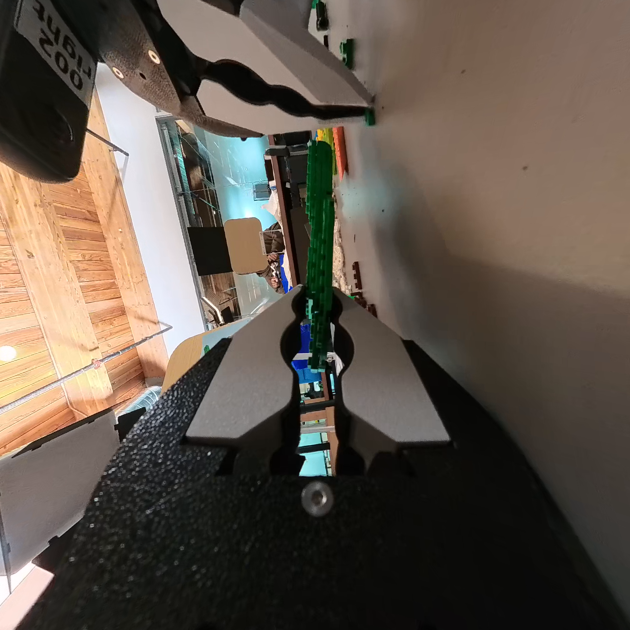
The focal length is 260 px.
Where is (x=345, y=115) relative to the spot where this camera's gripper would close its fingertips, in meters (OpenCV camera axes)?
(0.015, -0.088, -0.015)

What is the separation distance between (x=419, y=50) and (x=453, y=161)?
42mm

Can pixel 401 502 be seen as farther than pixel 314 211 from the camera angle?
No

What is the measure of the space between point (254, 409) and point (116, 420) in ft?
2.907

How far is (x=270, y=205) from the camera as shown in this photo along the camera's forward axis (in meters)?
1.925

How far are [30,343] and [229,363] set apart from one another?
3.608m

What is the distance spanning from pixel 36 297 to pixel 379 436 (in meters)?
3.723

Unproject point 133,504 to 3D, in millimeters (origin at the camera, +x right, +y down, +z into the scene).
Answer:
(-36, 37, 52)

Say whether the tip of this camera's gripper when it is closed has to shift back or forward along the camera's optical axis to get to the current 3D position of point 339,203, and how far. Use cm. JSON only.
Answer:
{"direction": "forward", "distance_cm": 12.8}

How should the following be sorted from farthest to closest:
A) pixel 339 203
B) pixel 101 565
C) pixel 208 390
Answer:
pixel 339 203 → pixel 208 390 → pixel 101 565

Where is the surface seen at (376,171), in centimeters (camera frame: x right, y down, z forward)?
(3.3, -7.7, 14.2)

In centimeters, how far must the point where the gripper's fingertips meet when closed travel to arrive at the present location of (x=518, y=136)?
11.0

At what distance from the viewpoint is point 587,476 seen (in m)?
0.047

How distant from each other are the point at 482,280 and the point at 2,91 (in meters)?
0.196

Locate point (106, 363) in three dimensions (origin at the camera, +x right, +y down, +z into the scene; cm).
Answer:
(-262.0, 60.7, 331.6)

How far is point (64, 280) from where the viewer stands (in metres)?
2.591

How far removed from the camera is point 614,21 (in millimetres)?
35

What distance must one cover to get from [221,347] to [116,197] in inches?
184.69

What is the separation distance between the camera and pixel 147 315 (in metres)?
3.901

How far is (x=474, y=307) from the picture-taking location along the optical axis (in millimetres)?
74

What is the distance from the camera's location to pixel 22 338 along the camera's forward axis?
8.010ft

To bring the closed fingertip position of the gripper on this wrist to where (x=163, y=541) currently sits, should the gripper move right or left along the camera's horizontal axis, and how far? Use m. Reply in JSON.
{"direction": "left", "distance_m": 0.026}

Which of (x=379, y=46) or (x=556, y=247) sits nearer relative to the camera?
(x=556, y=247)

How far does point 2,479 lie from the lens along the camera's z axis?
472mm

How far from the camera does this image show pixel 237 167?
377.9 cm

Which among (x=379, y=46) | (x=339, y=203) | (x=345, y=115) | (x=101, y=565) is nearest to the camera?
(x=101, y=565)

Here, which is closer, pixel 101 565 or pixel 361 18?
pixel 101 565
